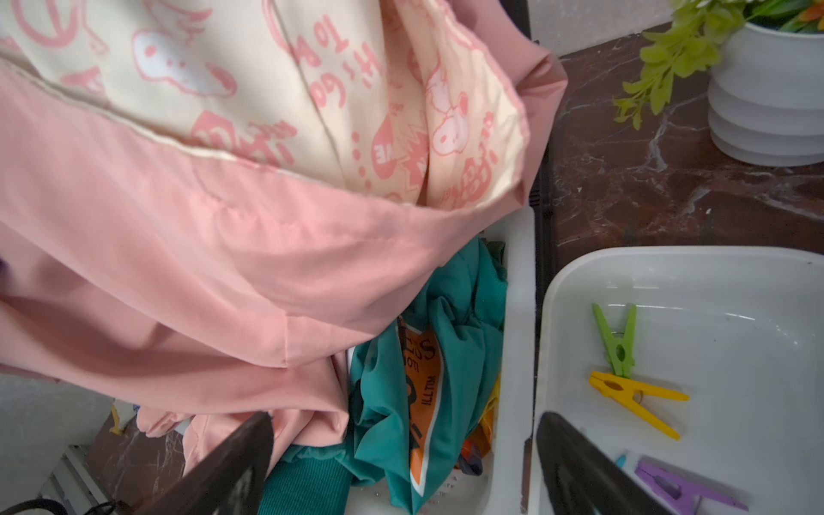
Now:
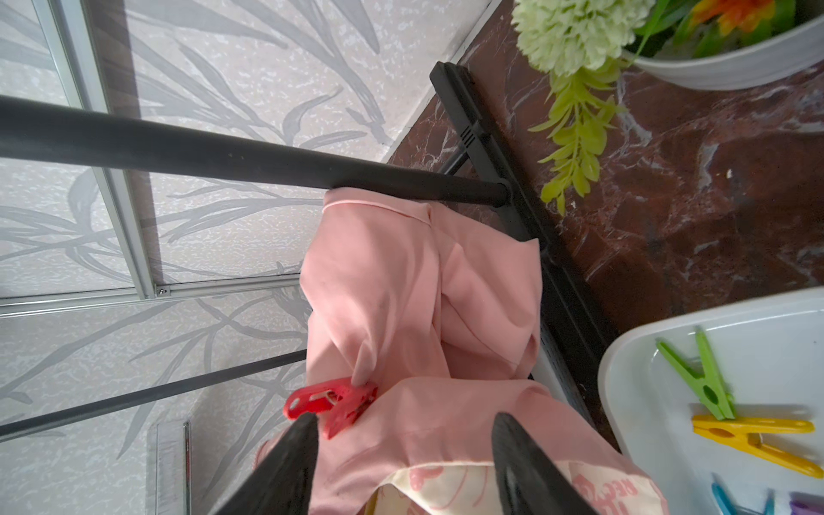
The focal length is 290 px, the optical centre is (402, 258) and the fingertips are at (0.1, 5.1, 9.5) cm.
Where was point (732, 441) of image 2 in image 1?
[619, 395]
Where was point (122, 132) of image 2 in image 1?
out of view
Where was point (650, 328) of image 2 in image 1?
[603, 252]
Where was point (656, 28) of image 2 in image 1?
[771, 9]
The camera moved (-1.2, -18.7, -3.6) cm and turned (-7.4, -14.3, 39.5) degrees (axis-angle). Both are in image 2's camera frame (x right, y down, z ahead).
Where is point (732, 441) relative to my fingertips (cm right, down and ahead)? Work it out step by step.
In image 1: (619, 395)
Lens distortion: small
With the camera's turn undone = (619, 395) rotated by (7.4, 14.3, -39.5) degrees = (792, 147)
Parallax in y = 147 - 441 = -294 px
Pixels from centre = 147 - 258 = -111 px
Depth = (focal length * move down - pixels from centre * move ahead) / parallax = (290 * (-18.7) - (-111) * (-3.6)) / (-294) = (-5423 - 399.6) / (-294) = -5822.6 / (-294) = 19.8 cm
Right of the camera ~ 22.6 cm
Down from the camera ~ 11.7 cm
From the fingertips = (right, down, depth) - fingertips = (22.6, 11.7, 19.8) - (0.1, 5.1, 9.5) = (22.5, 6.6, 10.3) cm
Is that point where the fingertips would close? no
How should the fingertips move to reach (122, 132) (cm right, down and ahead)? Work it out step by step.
In image 1: out of view, so can't triangulate
Depth by eye ~ 12.5 cm
Right of the camera ~ -12.1 cm
Down from the camera ~ -5.1 cm
From the fingertips = (right, down, depth) - fingertips = (-12.1, -5.1, 12.5) - (0.1, 5.1, 9.5) = (-12.2, -10.2, 3.0) cm
Is that point where the fingertips would close? no
